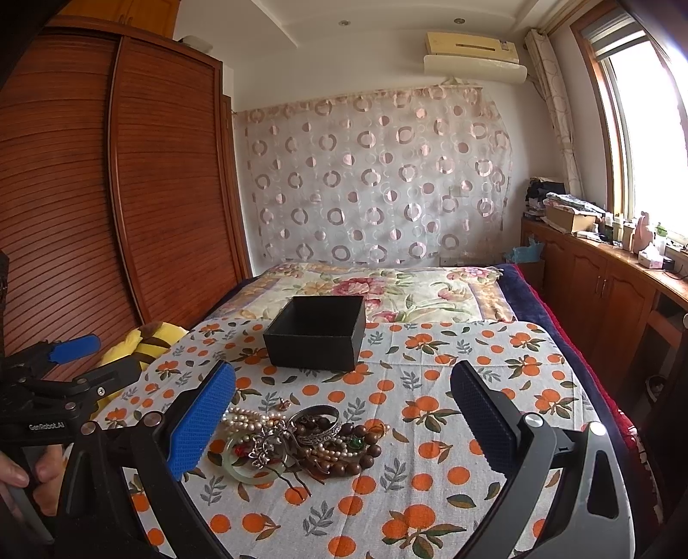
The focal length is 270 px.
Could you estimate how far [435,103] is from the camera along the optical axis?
64.21 inches

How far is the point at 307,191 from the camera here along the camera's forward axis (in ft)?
7.024

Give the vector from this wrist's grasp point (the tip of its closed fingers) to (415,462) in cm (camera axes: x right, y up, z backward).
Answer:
(6.7, -12.7, -7.6)

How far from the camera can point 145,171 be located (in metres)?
0.750

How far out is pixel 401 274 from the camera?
141.0 cm

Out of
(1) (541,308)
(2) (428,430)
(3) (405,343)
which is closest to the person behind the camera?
(2) (428,430)

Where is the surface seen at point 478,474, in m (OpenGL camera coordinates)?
(0.125, -0.169, -0.176)

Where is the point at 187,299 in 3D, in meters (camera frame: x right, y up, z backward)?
(-0.700, -0.040, -1.049)

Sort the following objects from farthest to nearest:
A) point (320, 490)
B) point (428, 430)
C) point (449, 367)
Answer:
1. point (449, 367)
2. point (428, 430)
3. point (320, 490)

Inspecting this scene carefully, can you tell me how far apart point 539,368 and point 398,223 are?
6.371 feet

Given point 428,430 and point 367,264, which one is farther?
point 367,264

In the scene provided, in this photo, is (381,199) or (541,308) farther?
(381,199)

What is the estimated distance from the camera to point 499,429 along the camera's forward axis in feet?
0.203

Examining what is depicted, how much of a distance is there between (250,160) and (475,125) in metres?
1.965

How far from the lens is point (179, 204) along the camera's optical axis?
0.975 m

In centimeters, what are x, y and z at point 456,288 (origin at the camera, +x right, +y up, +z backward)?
(54.1, 0.7, -117.8)

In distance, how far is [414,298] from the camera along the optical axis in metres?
1.140

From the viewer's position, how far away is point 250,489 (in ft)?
0.613

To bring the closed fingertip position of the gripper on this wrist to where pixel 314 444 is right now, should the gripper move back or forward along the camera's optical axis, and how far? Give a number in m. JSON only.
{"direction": "forward", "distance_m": 0.095}

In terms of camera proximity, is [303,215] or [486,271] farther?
[303,215]

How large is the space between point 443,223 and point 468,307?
1222 mm

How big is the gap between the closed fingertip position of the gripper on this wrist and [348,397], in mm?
196

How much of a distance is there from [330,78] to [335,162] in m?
0.801

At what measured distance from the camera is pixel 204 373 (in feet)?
1.183

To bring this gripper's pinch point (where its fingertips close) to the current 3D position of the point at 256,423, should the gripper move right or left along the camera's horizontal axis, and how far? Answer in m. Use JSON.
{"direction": "left", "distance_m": 0.092}

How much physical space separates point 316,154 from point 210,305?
1.512 meters

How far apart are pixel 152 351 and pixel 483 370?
0.730 m
